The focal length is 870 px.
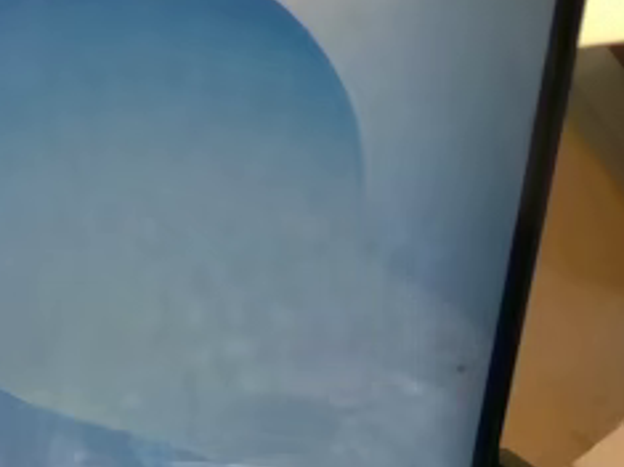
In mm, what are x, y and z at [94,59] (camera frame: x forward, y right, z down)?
(68, -18, -14)

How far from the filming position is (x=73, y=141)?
70 millimetres

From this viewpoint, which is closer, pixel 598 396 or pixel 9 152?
pixel 9 152

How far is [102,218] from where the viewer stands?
7.3 centimetres

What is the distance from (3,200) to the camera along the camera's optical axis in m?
0.070

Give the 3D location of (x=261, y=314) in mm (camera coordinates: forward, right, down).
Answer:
(79, -5, 7)

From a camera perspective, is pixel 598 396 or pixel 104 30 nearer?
pixel 104 30

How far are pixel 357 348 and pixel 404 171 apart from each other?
17 mm

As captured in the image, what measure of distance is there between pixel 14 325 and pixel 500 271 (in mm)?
44

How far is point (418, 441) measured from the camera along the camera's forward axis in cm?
8.7

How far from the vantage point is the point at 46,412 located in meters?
0.078

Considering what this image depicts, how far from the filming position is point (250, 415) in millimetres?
83

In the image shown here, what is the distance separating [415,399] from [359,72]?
0.103ft

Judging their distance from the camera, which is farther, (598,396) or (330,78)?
(598,396)

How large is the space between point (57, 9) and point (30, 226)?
0.062 ft

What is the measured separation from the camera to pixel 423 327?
82 mm

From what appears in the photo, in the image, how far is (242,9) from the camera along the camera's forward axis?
0.227 feet

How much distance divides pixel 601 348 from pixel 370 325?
105.7cm

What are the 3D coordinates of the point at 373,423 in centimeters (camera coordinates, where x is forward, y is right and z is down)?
(8.5, 0.5, 1.8)

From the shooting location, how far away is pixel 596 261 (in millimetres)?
1071
